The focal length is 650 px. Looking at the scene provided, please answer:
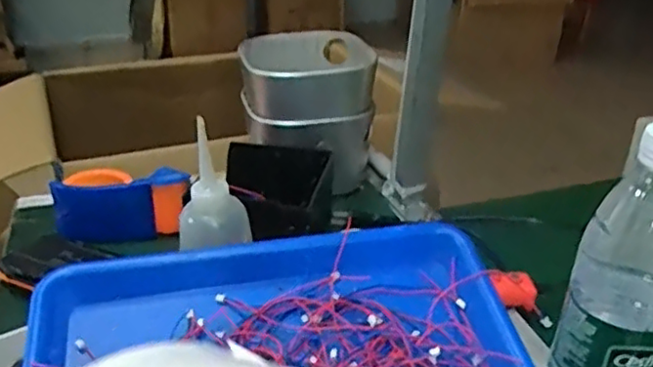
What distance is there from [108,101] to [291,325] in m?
0.746

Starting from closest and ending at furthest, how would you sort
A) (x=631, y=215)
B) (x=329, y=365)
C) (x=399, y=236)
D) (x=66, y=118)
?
(x=631, y=215), (x=329, y=365), (x=399, y=236), (x=66, y=118)

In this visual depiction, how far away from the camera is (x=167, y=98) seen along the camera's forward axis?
1.152 m

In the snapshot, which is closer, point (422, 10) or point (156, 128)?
point (422, 10)

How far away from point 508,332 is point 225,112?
0.857 metres

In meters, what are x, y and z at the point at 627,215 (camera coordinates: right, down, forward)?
(0.169, 0.018, 0.367)

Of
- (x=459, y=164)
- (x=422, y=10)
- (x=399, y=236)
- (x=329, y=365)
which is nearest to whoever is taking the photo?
(x=329, y=365)

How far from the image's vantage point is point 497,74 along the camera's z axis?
101.43 inches

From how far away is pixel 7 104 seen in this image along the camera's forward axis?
101.3cm

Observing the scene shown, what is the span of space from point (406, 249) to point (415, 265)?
2.0 cm

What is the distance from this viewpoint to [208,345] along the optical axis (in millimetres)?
474

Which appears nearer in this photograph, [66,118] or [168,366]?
[168,366]

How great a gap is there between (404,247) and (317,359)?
12.1 cm

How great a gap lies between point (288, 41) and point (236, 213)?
29.5 centimetres

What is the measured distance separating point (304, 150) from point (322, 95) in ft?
0.204

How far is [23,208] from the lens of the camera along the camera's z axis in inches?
27.54

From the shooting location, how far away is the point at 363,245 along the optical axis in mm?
514

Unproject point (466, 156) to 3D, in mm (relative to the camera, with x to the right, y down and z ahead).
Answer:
(452, -87, 2096)

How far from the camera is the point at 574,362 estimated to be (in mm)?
405

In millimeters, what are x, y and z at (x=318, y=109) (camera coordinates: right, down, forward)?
(-9, -77, 679)

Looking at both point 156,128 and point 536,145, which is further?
point 536,145

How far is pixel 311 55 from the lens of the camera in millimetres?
768

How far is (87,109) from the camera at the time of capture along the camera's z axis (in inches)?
42.77
